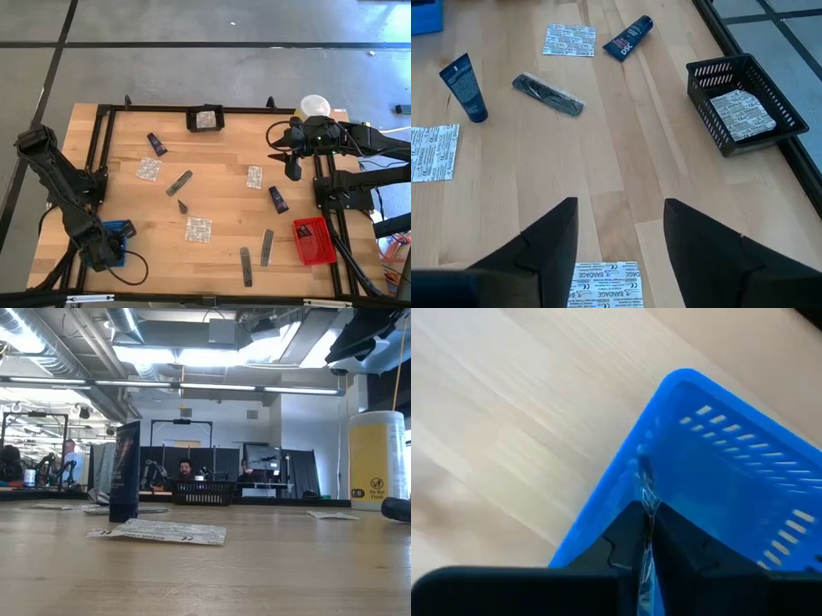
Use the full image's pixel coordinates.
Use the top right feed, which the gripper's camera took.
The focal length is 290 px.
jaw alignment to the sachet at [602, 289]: Left 0.3 cm and down 19.4 cm.
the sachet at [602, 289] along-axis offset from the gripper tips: 16.1 cm.
